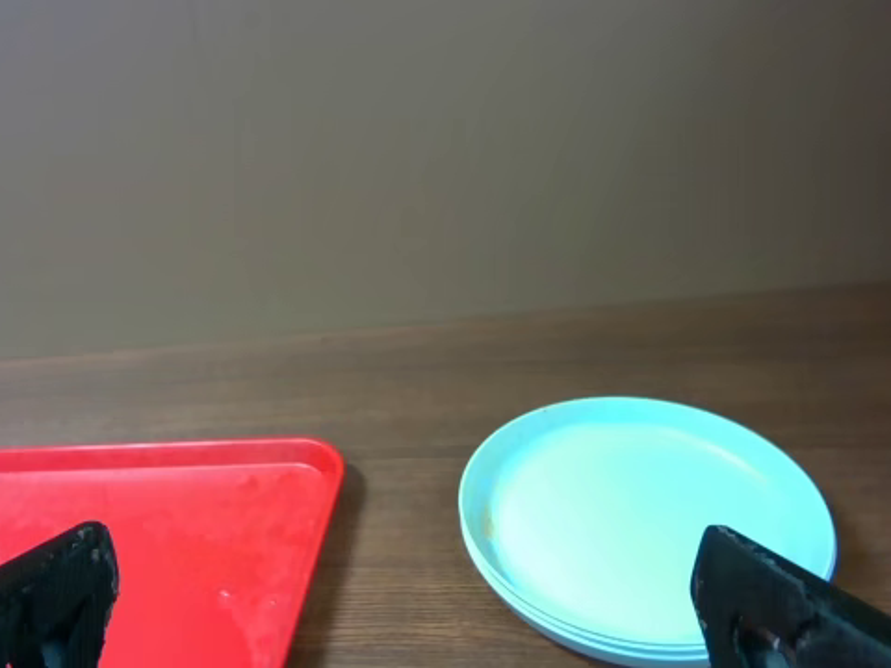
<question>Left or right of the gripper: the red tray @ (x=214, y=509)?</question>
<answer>left</answer>
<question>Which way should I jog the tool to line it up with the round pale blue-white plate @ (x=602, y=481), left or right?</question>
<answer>right</answer>
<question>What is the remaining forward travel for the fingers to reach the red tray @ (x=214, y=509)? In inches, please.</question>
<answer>roughly 9.6 inches</answer>
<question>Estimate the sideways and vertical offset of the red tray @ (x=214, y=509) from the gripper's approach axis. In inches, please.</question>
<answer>left by 5.1 inches and down by 8.0 inches</answer>
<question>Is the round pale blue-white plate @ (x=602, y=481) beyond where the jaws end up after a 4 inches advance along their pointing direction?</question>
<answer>yes</answer>
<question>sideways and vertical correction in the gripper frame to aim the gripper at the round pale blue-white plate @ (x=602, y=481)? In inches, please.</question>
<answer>right by 4.6 inches and down by 6.4 inches</answer>
